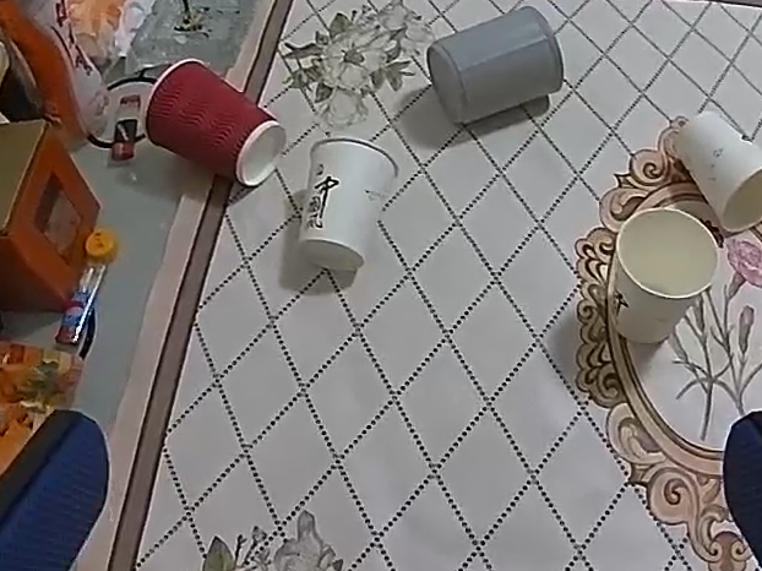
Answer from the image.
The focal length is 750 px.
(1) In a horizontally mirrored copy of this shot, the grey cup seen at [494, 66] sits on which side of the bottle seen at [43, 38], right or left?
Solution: Left.
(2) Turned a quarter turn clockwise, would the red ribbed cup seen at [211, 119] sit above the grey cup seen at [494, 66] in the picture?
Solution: Yes.
